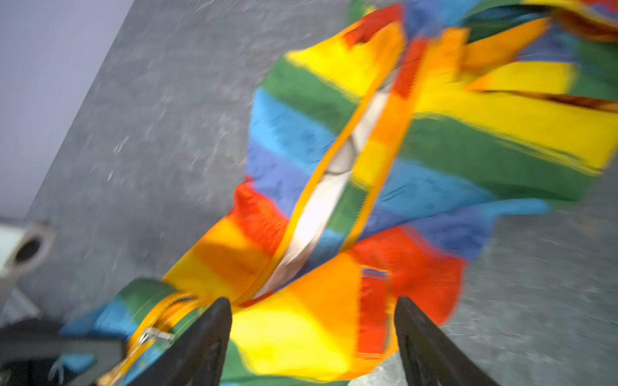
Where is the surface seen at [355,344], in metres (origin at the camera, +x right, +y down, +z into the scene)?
(0.034, 0.116, 0.170)

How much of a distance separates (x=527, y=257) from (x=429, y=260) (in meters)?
0.11

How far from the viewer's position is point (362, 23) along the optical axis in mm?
230

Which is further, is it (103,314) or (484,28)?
(484,28)

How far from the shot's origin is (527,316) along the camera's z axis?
0.21 meters

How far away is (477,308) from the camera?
0.715 feet

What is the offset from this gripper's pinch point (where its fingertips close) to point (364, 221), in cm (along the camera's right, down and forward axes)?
(5.4, -1.7, 12.5)

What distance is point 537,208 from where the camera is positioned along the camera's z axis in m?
0.20

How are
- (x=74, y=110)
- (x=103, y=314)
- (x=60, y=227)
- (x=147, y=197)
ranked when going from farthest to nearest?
(x=74, y=110) → (x=60, y=227) → (x=147, y=197) → (x=103, y=314)

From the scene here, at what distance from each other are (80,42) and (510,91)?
0.72m

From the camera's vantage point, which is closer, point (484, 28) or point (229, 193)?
point (484, 28)

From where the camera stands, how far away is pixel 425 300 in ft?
0.61

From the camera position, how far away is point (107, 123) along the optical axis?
41.0cm

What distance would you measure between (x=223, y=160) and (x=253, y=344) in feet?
0.76

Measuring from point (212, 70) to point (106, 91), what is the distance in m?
0.25

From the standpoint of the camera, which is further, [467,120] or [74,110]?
[74,110]

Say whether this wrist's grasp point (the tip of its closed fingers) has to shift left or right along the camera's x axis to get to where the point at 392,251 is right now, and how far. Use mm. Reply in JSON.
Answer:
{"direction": "right", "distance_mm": 74}

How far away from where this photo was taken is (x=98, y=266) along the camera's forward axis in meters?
0.35

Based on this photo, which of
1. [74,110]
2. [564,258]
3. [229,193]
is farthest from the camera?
[74,110]

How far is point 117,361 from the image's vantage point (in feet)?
0.55

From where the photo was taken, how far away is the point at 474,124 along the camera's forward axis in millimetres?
218

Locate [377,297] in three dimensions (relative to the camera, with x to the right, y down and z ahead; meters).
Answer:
(0.055, 0.088, 0.185)

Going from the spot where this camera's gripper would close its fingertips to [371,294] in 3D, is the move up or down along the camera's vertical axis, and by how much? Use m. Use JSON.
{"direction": "down", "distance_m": 0.036}

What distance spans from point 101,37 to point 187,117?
0.31 metres

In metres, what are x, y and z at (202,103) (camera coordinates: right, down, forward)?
(-0.182, -0.130, 0.360)

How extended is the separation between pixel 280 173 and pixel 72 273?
1.356ft

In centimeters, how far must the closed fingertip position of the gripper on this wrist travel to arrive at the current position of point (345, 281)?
10.3
